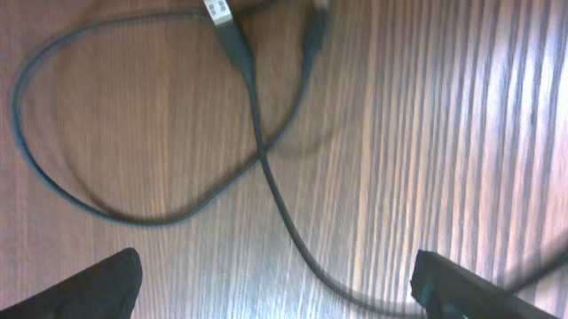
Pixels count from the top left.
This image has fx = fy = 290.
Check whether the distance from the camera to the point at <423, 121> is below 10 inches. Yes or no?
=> yes
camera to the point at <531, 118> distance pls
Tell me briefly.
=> The depth at the point at <531, 118> is 6.4 inches.
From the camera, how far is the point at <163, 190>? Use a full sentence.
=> The point at <163, 190> appears at a camera distance of 7.3 inches.
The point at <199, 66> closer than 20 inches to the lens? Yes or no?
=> yes
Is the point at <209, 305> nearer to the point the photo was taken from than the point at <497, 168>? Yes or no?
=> no
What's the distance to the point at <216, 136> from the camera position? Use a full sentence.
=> The picture puts the point at <216, 136> at a depth of 7.1 inches.
